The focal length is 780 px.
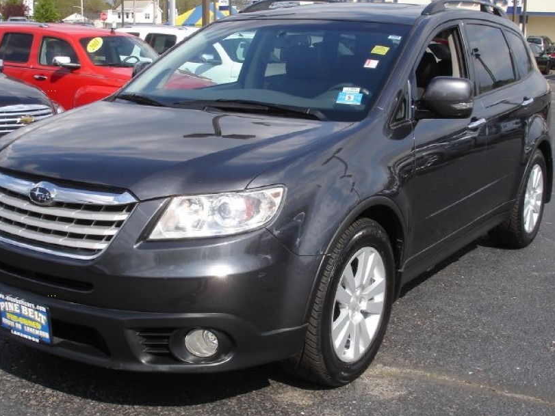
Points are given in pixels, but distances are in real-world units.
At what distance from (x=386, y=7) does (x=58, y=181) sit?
2.59 metres

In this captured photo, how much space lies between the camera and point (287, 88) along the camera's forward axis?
4.25m

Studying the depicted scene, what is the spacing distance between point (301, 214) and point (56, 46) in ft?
30.0

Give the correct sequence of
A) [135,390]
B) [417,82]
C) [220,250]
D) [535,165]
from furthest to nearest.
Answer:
[535,165] → [417,82] → [135,390] → [220,250]

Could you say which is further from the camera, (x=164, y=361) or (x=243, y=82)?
(x=243, y=82)

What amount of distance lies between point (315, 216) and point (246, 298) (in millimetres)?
468

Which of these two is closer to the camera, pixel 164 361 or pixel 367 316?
pixel 164 361

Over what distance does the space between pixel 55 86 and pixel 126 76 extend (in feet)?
3.41

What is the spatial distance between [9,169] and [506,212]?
3.69m

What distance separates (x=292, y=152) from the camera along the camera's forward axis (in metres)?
3.36

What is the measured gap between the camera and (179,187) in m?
3.08

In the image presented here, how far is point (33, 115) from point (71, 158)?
16.4 feet

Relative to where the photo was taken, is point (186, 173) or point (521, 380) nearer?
point (186, 173)

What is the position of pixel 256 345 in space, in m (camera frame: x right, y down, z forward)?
(-0.08, 0.56, 3.15)

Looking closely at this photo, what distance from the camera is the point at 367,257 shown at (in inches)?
144

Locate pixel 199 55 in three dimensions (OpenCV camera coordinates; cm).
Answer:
(-49, -97, 494)

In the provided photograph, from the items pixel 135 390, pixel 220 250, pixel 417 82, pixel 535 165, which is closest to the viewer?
pixel 220 250

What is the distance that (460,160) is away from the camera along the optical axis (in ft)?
15.1

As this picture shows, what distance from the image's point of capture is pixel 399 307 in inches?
189

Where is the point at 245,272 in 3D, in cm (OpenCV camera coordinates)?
(-12, 25, 302)

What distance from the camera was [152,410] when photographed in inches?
132

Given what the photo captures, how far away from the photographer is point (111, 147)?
3.42 meters

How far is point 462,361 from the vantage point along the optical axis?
4.02 m
